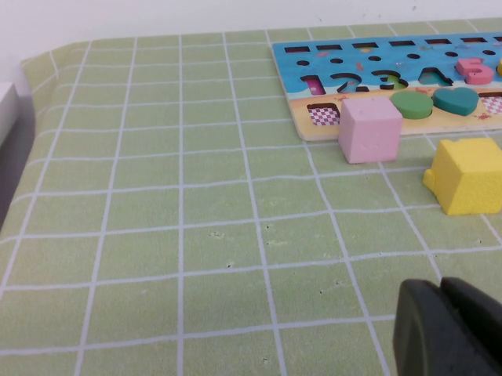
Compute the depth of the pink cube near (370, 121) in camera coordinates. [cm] 33.3 cm
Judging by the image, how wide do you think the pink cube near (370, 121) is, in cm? 4.5 cm
